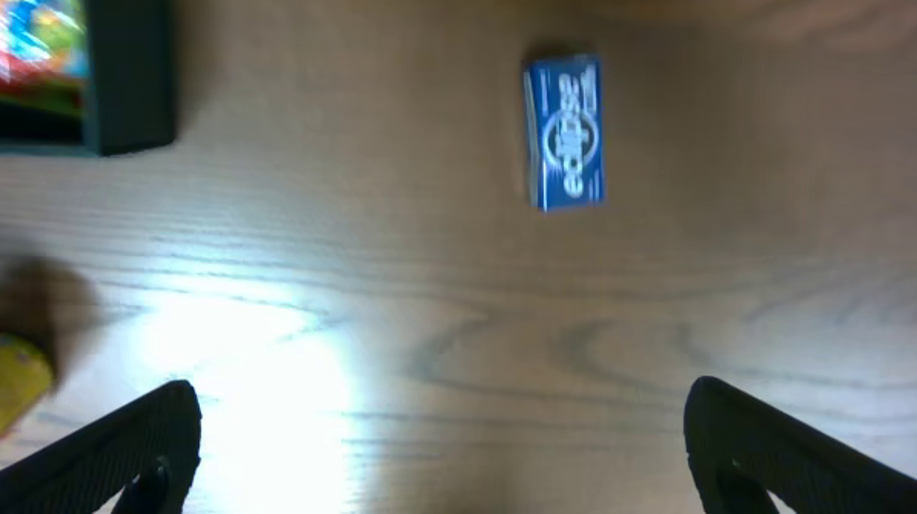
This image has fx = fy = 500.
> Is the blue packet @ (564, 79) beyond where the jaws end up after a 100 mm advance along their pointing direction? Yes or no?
yes
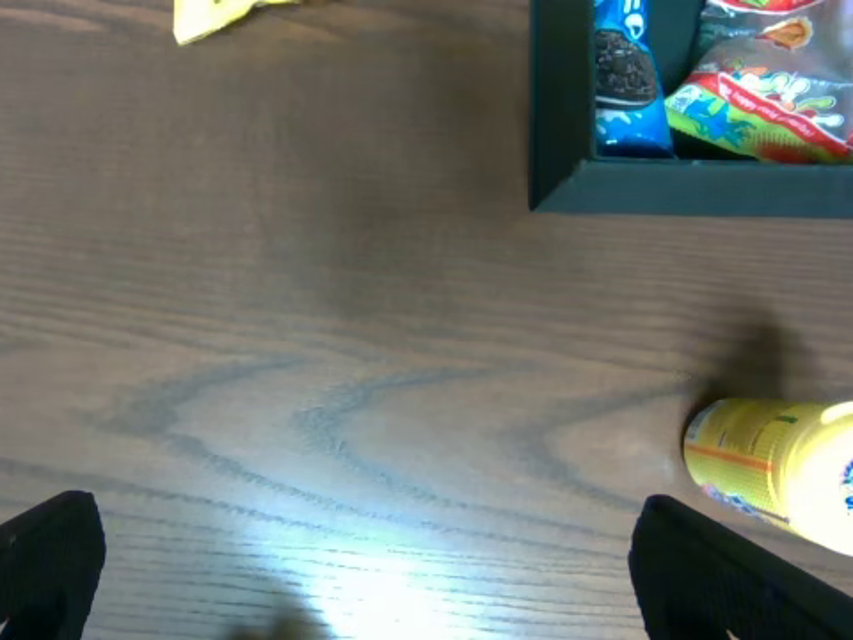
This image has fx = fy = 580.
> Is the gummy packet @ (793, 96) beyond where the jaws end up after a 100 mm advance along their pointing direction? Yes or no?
yes
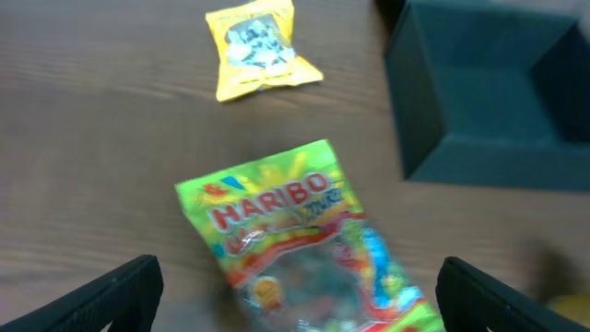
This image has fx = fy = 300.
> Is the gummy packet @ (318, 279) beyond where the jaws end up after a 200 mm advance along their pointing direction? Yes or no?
no
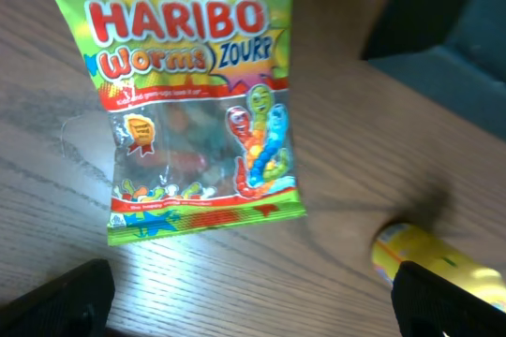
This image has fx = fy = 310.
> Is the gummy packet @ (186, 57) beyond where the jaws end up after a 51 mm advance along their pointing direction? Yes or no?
yes
